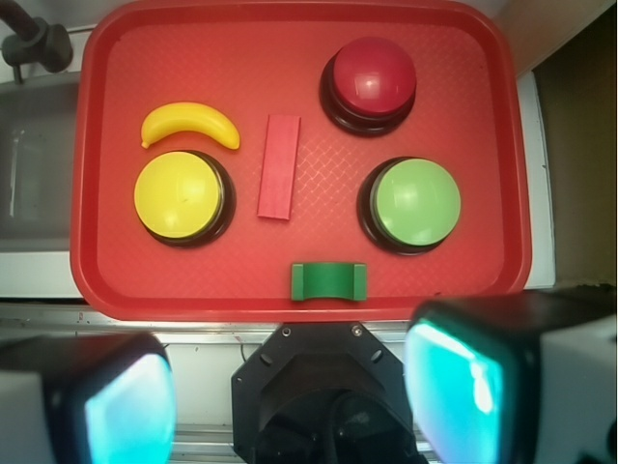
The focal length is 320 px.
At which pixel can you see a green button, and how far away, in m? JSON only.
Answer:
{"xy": [414, 202], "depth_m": 0.257}

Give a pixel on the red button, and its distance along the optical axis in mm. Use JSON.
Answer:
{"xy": [373, 77], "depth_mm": 262}

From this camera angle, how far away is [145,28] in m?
0.29

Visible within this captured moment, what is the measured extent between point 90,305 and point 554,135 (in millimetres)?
468

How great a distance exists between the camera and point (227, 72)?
29.4cm

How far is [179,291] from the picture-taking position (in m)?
0.28

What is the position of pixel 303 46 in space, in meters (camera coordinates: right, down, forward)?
(0.010, -0.182, 0.299)

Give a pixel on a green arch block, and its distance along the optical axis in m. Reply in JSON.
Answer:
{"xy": [329, 282], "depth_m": 0.265}

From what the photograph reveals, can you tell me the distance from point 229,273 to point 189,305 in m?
0.04

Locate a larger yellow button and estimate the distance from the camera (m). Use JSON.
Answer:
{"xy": [180, 197], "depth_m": 0.247}

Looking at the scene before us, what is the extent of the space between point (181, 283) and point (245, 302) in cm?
6.0

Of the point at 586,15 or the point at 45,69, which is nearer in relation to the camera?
the point at 586,15

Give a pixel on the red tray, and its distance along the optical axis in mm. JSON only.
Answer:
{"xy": [115, 280], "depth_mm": 279}

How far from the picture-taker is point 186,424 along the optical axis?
0.28 m

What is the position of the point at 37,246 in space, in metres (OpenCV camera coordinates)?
(-0.241, 0.009, 0.283)

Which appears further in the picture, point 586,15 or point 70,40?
point 70,40

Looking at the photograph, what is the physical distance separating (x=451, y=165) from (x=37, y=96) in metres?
0.41

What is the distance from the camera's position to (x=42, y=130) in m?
0.29

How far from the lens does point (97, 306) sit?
0.878 ft

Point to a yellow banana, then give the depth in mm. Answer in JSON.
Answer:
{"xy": [189, 123], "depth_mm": 274}

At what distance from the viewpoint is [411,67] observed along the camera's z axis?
270mm

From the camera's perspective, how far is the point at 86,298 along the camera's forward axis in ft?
0.87
